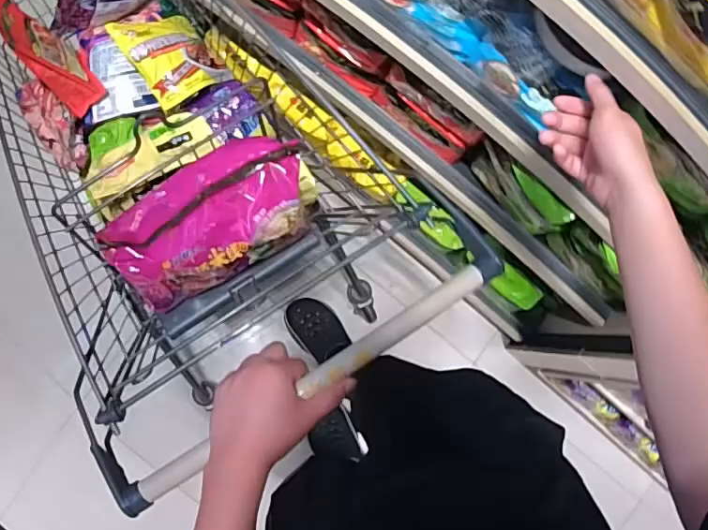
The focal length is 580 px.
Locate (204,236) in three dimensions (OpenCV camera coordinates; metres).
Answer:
(-0.180, -0.035, 0.683)

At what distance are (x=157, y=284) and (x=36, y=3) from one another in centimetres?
58.4

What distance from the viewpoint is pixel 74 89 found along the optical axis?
851mm

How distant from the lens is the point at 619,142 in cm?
50.4

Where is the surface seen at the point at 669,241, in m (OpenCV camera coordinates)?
(0.282, -0.023, 0.462)

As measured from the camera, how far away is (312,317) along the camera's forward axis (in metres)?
1.441

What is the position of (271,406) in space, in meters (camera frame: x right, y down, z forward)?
(-0.080, 0.137, 0.546)

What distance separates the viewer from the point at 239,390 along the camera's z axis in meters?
0.559

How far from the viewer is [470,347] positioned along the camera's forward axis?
160.0 cm

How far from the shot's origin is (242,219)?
69.6 cm

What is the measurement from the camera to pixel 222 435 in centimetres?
53.1

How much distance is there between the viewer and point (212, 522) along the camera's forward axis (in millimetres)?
473

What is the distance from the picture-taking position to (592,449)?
57.55 inches
